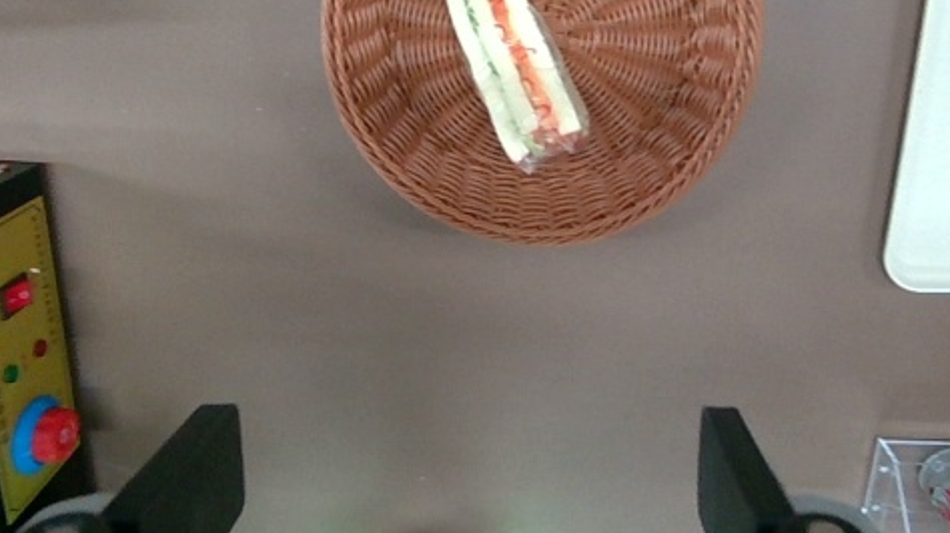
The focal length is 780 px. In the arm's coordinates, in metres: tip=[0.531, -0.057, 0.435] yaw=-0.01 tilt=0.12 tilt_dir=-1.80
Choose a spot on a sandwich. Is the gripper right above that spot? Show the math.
Sandwich: pixel (518, 61)
Going straight down, the gripper lands at: (524, 107)
Gap right in the picture: about -0.004 m
Gap up in the picture: about 0.025 m
Picture right, in the arm's axes = (cos(yaw), sin(yaw)) = (cos(-0.01), sin(-0.01)) = (1.000, -0.010)
Picture up, in the arm's axes = (-sin(yaw), cos(yaw)) = (0.010, 1.000)
Move = gap right * picture right + gap up * picture up = -0.004 * (1.000, -0.010) + 0.025 * (0.010, 1.000) = (-0.004, 0.025) m
Target = tip + move = (0.531, -0.057) + (-0.004, 0.025) = (0.527, -0.032) m
Distance to move = sqrt((-0.004)^2 + 0.025^2) = 0.025 m
Lined up (within 0.02 m)? 0.025 >= 0.02, so no
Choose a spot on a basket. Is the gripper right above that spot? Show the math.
Basket: pixel (690, 139)
Going straight down, the gripper lands at: (524, 107)
Gap right in the picture: about 0.114 m
Gap up in the picture: about -0.040 m
Picture right, in the arm's axes = (cos(yaw), sin(yaw)) = (cos(-0.01), sin(-0.01)) = (1.000, -0.010)
Picture up, in the arm's axes = (-sin(yaw), cos(yaw)) = (0.010, 1.000)
Move = gap right * picture right + gap up * picture up = 0.114 * (1.000, -0.010) + (-0.040) * (0.010, 1.000) = (0.114, -0.041) m
Target = tip + move = (0.531, -0.057) + (0.114, -0.041) = (0.645, -0.098) m
Distance to move = sqrt(0.114^2 + (-0.041)^2) = 0.121 m
Lined up (within 0.02 m)? 0.121 >= 0.02, so no
